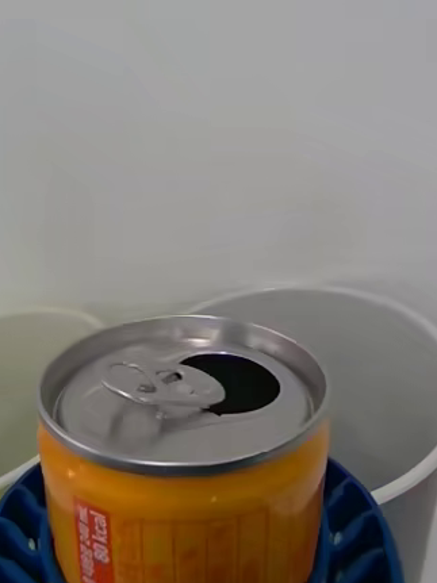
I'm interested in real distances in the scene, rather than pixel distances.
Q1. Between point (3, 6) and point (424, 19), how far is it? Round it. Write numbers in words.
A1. Ten inches.

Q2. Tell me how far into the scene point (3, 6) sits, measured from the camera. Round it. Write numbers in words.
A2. Thirteen inches.

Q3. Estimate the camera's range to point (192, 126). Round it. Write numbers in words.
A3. Fourteen inches.

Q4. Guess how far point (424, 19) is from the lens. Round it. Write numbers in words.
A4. Twelve inches.

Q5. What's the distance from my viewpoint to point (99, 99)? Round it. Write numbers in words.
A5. Fourteen inches.

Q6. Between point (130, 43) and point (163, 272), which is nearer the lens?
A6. Point (130, 43).

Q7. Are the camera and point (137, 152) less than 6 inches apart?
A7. No.

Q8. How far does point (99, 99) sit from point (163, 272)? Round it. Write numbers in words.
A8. Five inches.

